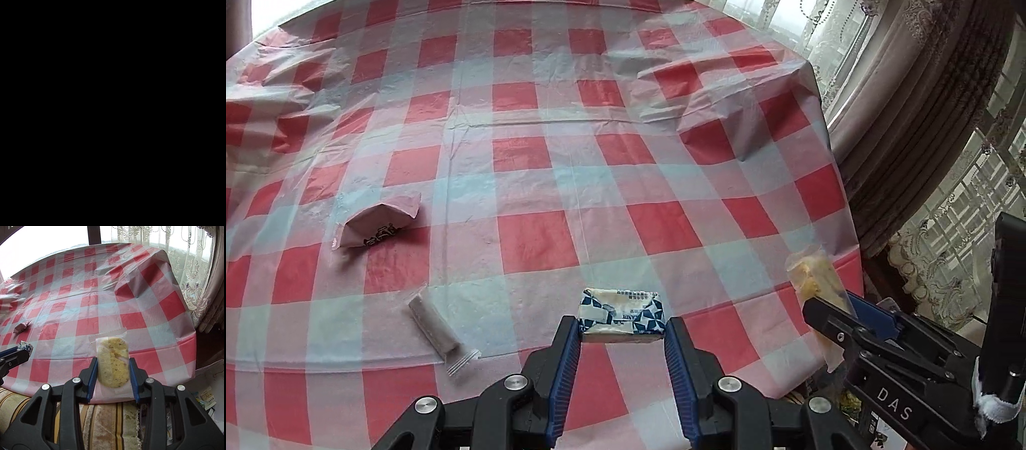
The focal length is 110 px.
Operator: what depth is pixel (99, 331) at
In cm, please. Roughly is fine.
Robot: 24
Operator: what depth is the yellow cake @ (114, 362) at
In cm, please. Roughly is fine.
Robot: 12
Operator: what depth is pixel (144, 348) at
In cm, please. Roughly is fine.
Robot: 21
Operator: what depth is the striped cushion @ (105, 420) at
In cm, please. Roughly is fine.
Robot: 12
